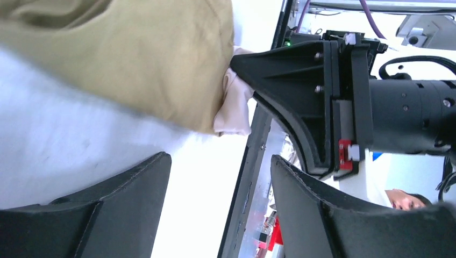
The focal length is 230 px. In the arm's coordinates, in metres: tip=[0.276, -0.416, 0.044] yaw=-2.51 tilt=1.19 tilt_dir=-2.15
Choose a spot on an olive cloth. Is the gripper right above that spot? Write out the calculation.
Olive cloth: pixel (141, 51)
Going straight down, the gripper lands at: (176, 146)
Offset right in the picture ~ -0.025 m
Offset up in the picture ~ 0.069 m
Picture right, in the arm's axes = (cos(yaw), sin(yaw)) = (cos(-2.51), sin(-2.51)) = (-0.807, -0.590)
Picture up, in the arm's axes = (-sin(yaw), cos(yaw)) = (0.590, -0.807)
Move = offset right * picture right + offset up * picture up = -0.025 * (-0.807, -0.590) + 0.069 * (0.590, -0.807) = (0.061, -0.041) m
Target = tip + move = (0.276, -0.416) + (0.061, -0.041) = (0.337, -0.457) m
Length of the move = sqrt(0.061**2 + (-0.041)**2) = 0.073 m
Lined up (within 0.02 m)? 0.073 >= 0.02, so no
